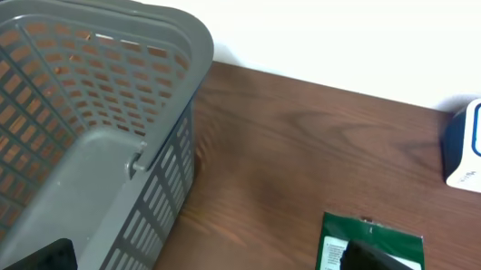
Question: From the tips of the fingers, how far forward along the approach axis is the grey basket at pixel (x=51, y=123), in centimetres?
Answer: 36.3cm

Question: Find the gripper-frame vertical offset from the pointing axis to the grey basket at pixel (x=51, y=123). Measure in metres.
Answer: down 0.093m

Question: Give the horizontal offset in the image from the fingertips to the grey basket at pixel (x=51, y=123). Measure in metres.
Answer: left 0.247m

